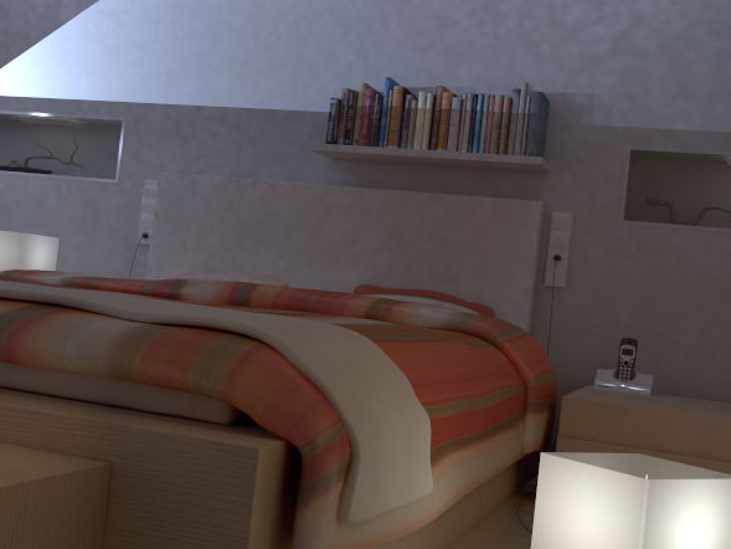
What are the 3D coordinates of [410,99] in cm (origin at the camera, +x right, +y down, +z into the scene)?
(17, -68, 433)

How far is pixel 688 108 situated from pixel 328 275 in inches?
59.7

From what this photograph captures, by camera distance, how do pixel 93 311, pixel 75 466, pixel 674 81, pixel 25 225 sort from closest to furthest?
pixel 75 466 < pixel 93 311 < pixel 674 81 < pixel 25 225

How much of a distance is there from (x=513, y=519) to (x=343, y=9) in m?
2.43

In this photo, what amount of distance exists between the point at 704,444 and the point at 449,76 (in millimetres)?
1890

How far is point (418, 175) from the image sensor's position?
14.7ft

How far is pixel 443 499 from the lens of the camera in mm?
2141

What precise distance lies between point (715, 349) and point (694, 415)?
0.96m

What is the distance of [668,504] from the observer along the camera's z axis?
1776 millimetres

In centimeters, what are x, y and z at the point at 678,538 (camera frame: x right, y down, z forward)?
(49, 42, 180)

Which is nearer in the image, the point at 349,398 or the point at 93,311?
the point at 349,398

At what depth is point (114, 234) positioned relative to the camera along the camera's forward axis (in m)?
4.89

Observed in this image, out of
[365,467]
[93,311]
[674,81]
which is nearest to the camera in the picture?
[365,467]

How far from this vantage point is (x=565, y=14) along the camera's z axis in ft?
14.3

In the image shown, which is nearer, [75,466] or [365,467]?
[75,466]

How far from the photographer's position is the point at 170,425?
1.50 m

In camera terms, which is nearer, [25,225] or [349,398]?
[349,398]

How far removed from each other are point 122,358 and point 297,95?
3226 millimetres

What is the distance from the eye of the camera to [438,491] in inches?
82.2

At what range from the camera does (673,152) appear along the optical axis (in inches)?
166

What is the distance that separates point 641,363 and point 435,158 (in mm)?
1088

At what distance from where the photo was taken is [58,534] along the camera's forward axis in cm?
135

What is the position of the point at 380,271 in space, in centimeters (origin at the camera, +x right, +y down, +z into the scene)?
(6, -1, 441)
